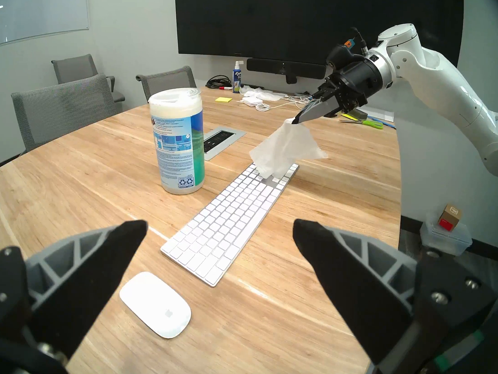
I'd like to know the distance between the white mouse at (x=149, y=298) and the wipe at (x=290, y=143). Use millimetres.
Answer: 378 mm.
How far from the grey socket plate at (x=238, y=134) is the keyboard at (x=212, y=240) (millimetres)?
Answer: 494 mm.
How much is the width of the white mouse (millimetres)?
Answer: 56 mm.
